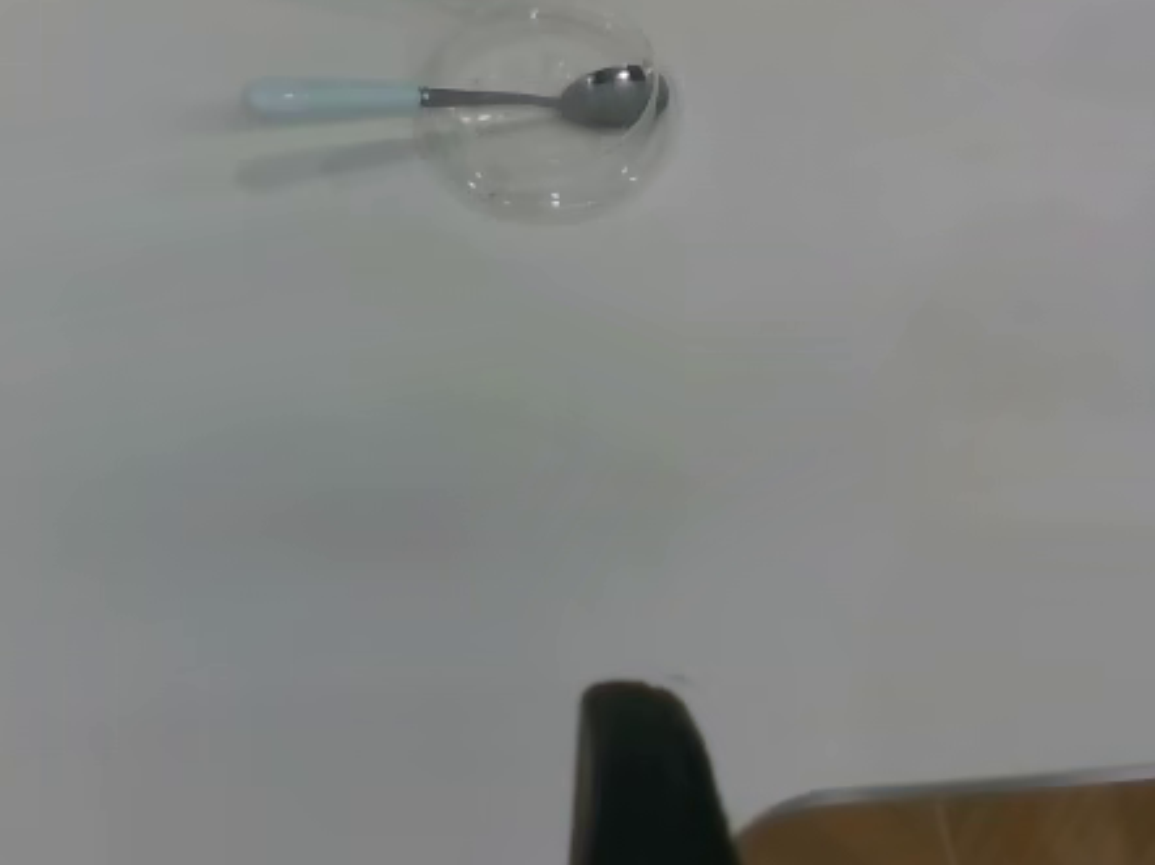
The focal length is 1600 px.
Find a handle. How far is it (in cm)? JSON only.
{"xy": [273, 97], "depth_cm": 56.3}
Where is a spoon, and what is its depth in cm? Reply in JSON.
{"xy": [607, 97], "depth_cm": 56.1}
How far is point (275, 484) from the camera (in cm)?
50.1
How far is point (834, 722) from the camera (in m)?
0.466
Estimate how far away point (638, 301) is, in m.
0.528
